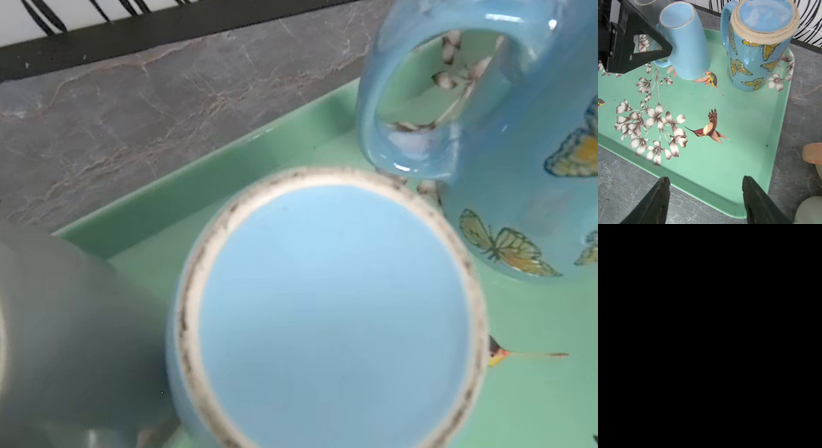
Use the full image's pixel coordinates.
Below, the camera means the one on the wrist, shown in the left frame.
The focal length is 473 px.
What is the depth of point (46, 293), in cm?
9.5
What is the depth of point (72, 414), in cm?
9.9
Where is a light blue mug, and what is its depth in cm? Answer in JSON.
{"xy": [332, 337], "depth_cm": 8.7}
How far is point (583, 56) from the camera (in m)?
0.111
